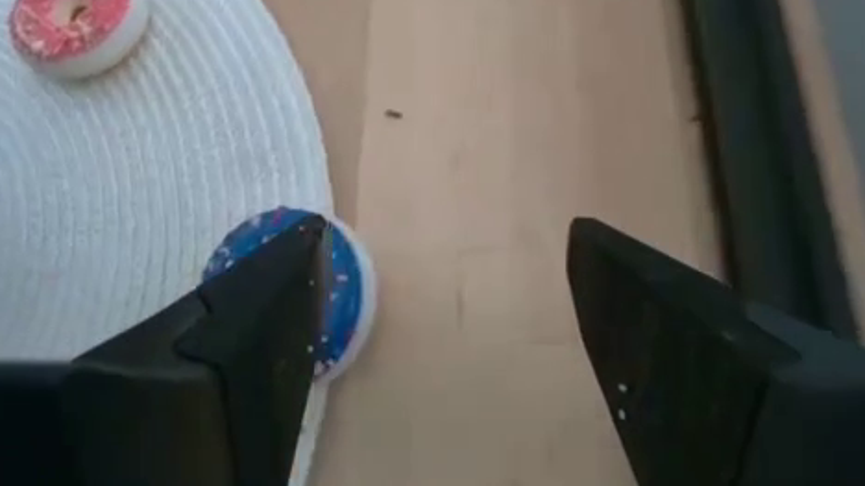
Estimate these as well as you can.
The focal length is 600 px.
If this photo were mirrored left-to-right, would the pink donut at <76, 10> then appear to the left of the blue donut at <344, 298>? no
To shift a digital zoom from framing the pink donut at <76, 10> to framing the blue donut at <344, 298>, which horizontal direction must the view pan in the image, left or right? right
